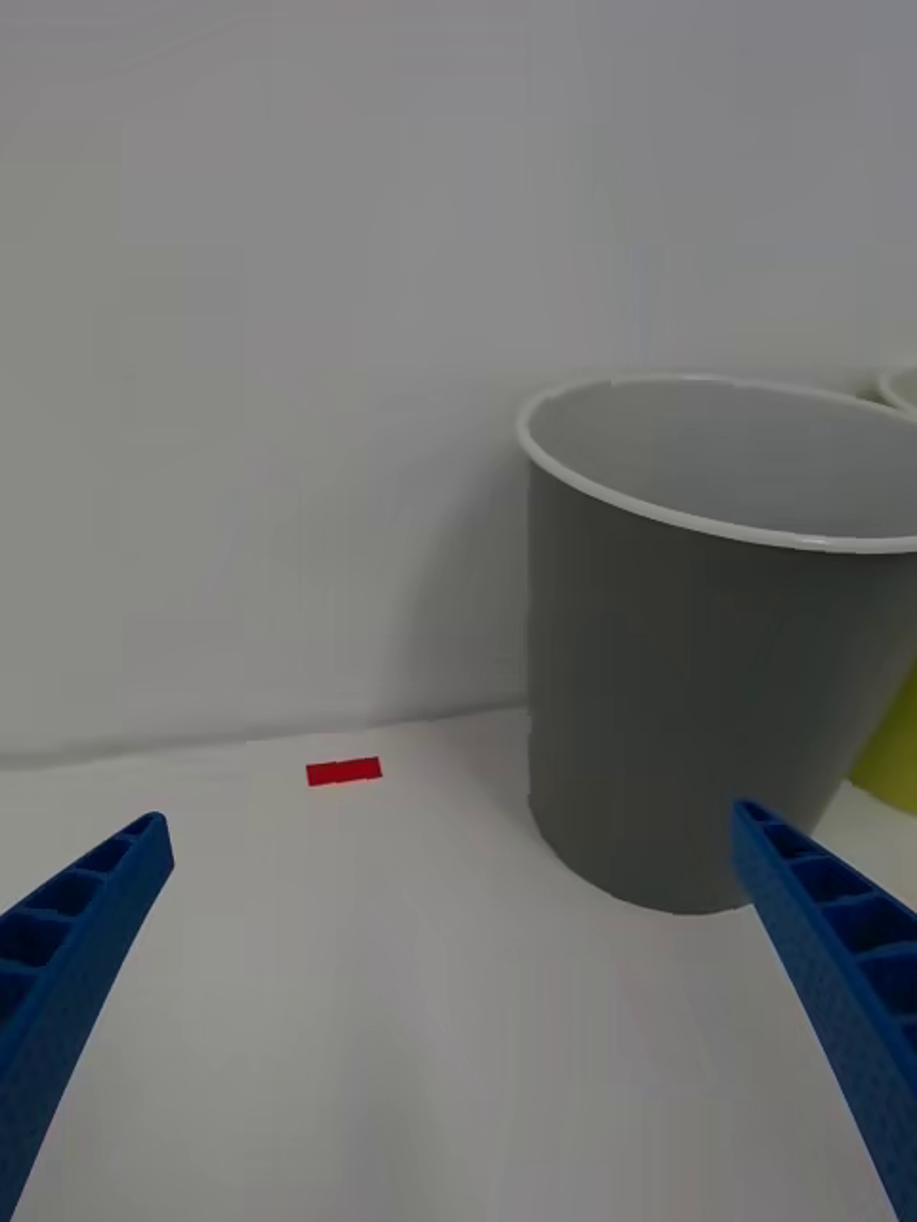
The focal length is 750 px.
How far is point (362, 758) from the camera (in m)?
0.48
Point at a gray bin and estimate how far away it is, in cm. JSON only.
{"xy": [696, 600], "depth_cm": 27.5}
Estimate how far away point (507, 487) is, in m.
0.44
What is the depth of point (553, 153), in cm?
34.9
